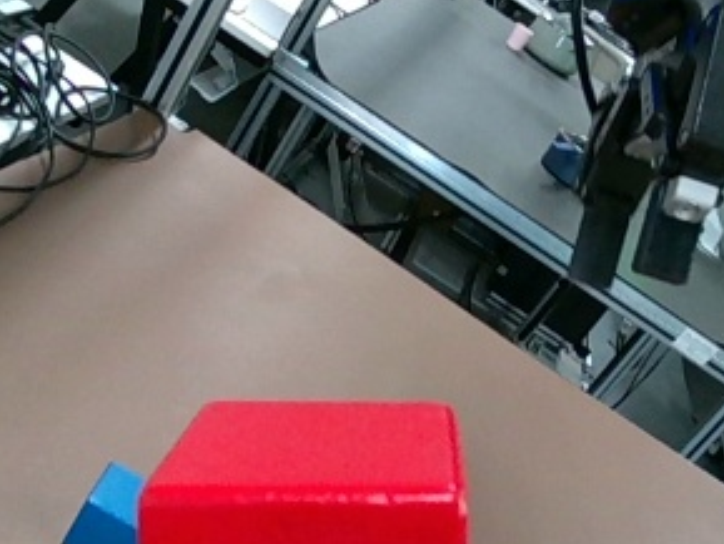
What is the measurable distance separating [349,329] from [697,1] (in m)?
0.834

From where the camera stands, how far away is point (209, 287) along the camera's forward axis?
3.568 feet

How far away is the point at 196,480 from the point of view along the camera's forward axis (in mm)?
149

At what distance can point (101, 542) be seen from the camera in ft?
2.230

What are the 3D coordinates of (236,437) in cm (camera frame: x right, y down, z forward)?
(-2.2, 2.9, 16.9)

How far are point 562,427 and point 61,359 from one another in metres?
0.704

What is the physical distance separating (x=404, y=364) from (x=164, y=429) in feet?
1.344

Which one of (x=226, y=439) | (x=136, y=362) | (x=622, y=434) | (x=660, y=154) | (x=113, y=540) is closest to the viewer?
(x=226, y=439)

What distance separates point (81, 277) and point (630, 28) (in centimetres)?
69.1

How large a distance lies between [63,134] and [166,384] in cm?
42.7

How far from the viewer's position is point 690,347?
2097 mm

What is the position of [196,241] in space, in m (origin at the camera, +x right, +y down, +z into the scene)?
(-0.196, -0.035, 1.151)

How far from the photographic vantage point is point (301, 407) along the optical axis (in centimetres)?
18.7

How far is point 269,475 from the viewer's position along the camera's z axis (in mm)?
151

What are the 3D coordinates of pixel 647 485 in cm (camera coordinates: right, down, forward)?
(38.1, 28.5, 129.0)

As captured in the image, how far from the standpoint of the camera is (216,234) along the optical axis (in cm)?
119.7

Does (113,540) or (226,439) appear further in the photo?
(113,540)

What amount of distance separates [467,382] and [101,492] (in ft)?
2.120

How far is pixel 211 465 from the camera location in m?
0.156

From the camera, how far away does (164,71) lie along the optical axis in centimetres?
135.9

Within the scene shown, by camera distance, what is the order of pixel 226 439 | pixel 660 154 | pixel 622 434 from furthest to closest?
pixel 622 434 → pixel 660 154 → pixel 226 439

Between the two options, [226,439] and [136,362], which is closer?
[226,439]
